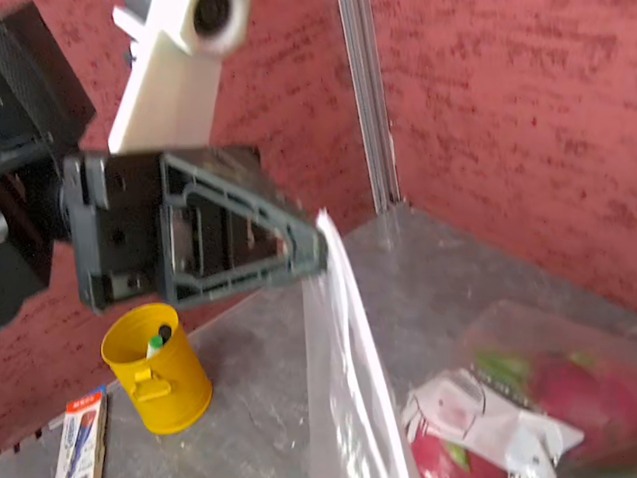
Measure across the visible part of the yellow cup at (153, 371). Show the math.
Real size ≈ 8.4 cm
Opposite edges: (123, 387), (193, 352)
Apparent size = √((193 − 123)² + (387 − 352)²) = 78 px
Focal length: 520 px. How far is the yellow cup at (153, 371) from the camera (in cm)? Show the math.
Distance = focal length × real size ÷ apparent size = 520 × 8.4 ÷ 78 = 56.0 cm
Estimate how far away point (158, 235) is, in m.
0.23
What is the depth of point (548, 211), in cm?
66.8
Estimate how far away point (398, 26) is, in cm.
73.8
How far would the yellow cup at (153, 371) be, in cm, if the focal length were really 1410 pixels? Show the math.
Distance = focal length × real size ÷ apparent size = 1410 × 8.4 ÷ 78 = 151.8 cm
